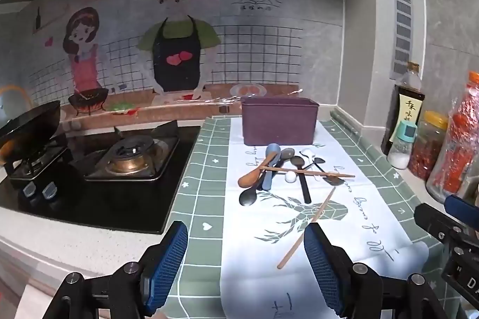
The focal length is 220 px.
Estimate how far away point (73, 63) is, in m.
0.552
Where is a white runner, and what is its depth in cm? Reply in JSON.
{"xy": [367, 211], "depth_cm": 32.7}
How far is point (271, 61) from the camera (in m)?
0.619
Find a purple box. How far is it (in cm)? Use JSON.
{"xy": [279, 122], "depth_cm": 50.0}
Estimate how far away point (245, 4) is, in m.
0.514
